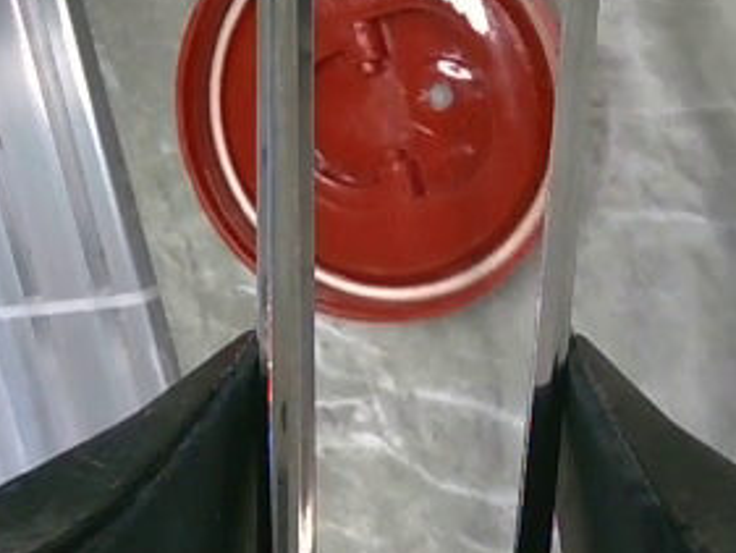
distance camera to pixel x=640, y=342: 284 millimeters.
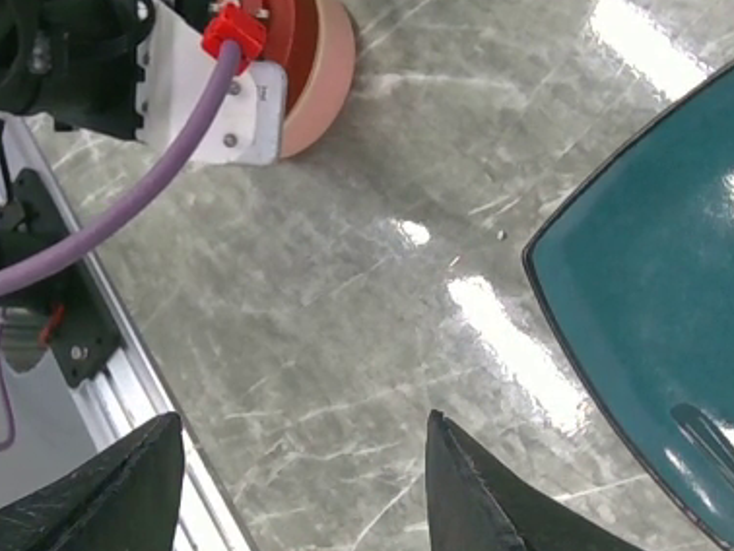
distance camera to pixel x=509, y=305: 408 millimeters.
